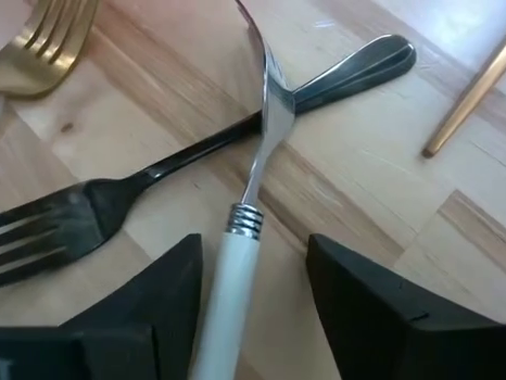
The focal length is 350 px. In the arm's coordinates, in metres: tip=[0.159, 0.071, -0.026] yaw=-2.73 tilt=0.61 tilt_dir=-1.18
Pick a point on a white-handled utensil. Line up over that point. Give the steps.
White-handled utensil: at (233, 271)
Spot straight below the gripper: (262, 253)
Gap right in the picture: about -0.010 m
Gap up in the picture: about -0.005 m
Picture right, in the arm's axes = (cos(yaw), sin(yaw)) = (cos(-2.73), sin(-2.73)) = (-0.916, -0.400)
Picture up, in the arm's axes = (-sin(yaw), cos(yaw)) = (0.400, -0.916)
Move = gap right * picture right + gap up * picture up = -0.010 * (-0.916, -0.400) + (-0.005) * (0.400, -0.916) = (0.007, 0.009) m
Goal = tip + move = (0.159, 0.071) + (0.007, 0.009) = (0.166, 0.080) m
Distance to move = sqrt(0.007^2 + 0.009^2) = 0.011 m
Lined up to begin with (within 0.02 m)? 0.011 < 0.02, so yes
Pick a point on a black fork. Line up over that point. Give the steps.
Black fork: at (47, 233)
Spot straight below the gripper: (262, 253)
Gap right in the picture: about -0.070 m
Gap up in the picture: about 0.007 m
Picture right, in the arm's axes = (cos(yaw), sin(yaw)) = (cos(-2.73), sin(-2.73)) = (-0.916, -0.400)
Picture up, in the arm's axes = (-sin(yaw), cos(yaw)) = (0.400, -0.916)
Move = gap right * picture right + gap up * picture up = -0.070 * (-0.916, -0.400) + 0.007 * (0.400, -0.916) = (0.067, 0.022) m
Goal = tip + move = (0.159, 0.071) + (0.067, 0.022) = (0.226, 0.093) m
Distance to move = sqrt(0.067^2 + 0.022^2) = 0.071 m
Lined up to begin with (within 0.02 m)? 0.071 >= 0.02, so no
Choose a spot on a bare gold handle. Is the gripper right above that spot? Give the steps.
Bare gold handle: at (492, 71)
Spot straight below the gripper: (262, 253)
Gap right in the picture: about 0.084 m
Gap up in the picture: about 0.065 m
Picture right, in the arm's axes = (cos(yaw), sin(yaw)) = (cos(-2.73), sin(-2.73)) = (-0.916, -0.400)
Picture up, in the arm's axes = (-sin(yaw), cos(yaw)) = (0.400, -0.916)
Move = gap right * picture right + gap up * picture up = 0.084 * (-0.916, -0.400) + 0.065 * (0.400, -0.916) = (-0.051, -0.093) m
Goal = tip + move = (0.159, 0.071) + (-0.051, -0.093) = (0.108, -0.022) m
Distance to move = sqrt((-0.051)^2 + (-0.093)^2) = 0.106 m
Lined up (within 0.02 m)? 0.106 >= 0.02, so no
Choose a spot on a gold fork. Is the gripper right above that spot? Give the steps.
Gold fork: at (25, 60)
Spot straight below the gripper: (262, 253)
Gap right in the picture: about -0.089 m
Gap up in the picture: about 0.073 m
Picture right, in the arm's axes = (cos(yaw), sin(yaw)) = (cos(-2.73), sin(-2.73)) = (-0.916, -0.400)
Picture up, in the arm's axes = (-sin(yaw), cos(yaw)) = (0.400, -0.916)
Move = gap right * picture right + gap up * picture up = -0.089 * (-0.916, -0.400) + 0.073 * (0.400, -0.916) = (0.111, -0.031) m
Goal = tip + move = (0.159, 0.071) + (0.111, -0.031) = (0.270, 0.040) m
Distance to move = sqrt(0.111^2 + (-0.031)^2) = 0.115 m
Lined up (within 0.02 m)? 0.115 >= 0.02, so no
